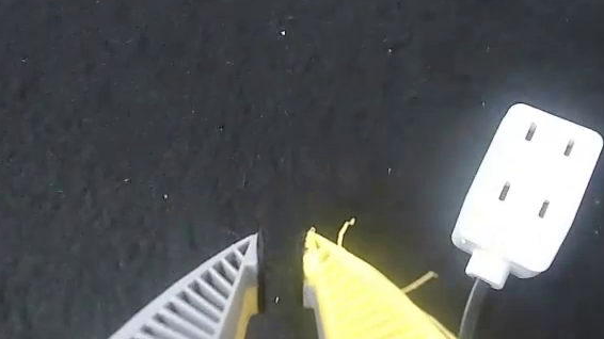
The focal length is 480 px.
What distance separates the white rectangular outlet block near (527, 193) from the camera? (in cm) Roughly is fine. 15 centimeters
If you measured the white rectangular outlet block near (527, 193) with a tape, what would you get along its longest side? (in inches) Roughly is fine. 2 inches
